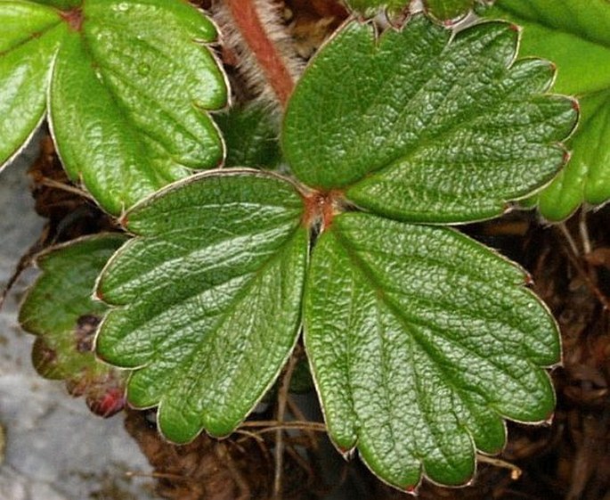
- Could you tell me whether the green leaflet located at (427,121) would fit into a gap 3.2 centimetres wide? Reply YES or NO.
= YES
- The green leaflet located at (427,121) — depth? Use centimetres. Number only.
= 14.3
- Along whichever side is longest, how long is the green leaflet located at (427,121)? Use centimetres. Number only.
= 2.8
